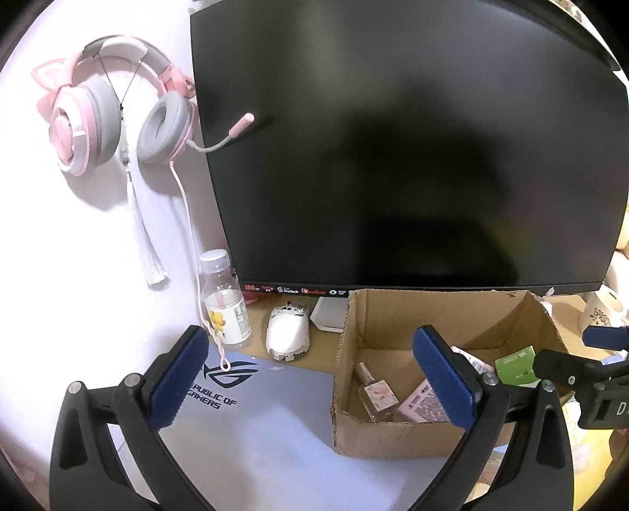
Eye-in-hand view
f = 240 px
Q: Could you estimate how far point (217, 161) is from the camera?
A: 0.228 m
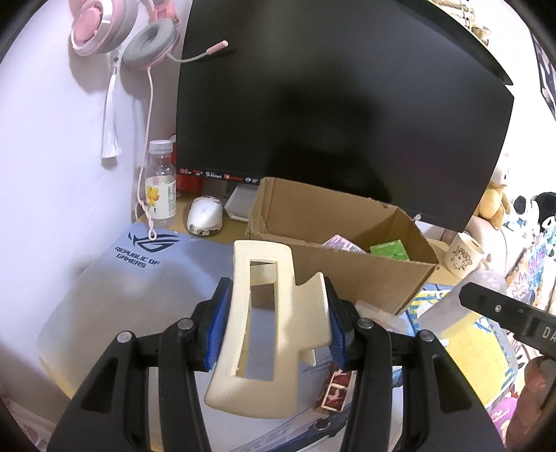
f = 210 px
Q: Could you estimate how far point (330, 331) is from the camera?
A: 0.084 m
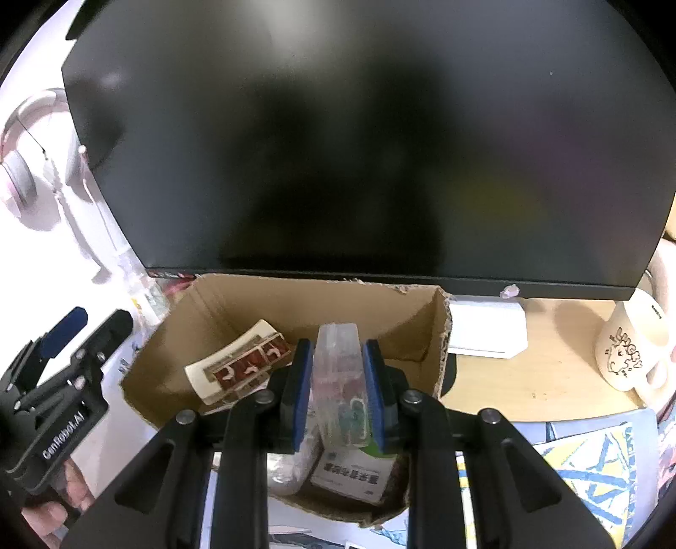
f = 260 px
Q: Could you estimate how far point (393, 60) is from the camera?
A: 0.097 m
